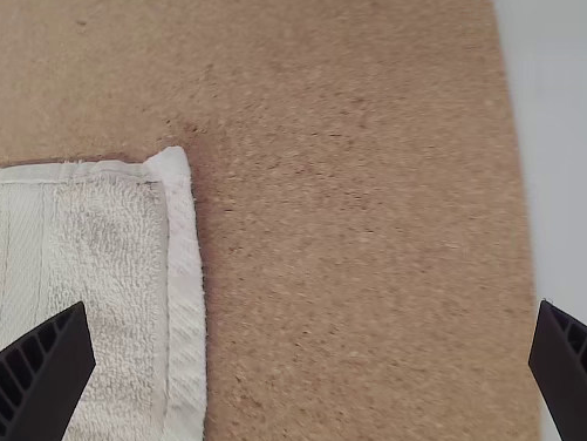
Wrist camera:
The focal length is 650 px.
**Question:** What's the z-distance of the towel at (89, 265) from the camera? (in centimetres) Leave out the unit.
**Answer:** 22.7

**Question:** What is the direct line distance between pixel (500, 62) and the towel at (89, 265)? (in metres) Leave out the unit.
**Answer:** 0.175

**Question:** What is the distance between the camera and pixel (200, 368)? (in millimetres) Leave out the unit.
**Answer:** 213

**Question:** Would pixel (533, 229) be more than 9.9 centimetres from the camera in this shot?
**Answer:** yes

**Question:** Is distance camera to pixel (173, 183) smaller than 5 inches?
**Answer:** no

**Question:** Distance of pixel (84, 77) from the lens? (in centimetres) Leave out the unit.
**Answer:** 25.6

